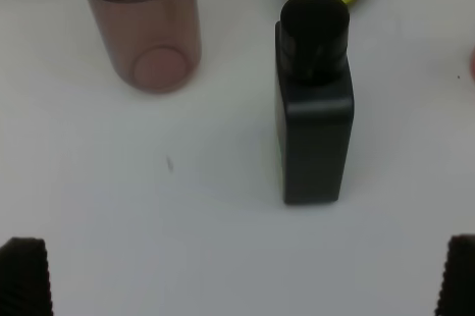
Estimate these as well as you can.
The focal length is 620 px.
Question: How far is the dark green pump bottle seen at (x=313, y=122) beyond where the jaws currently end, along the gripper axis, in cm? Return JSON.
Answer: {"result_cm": 17}

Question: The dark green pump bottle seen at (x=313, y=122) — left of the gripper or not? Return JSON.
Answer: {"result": false}

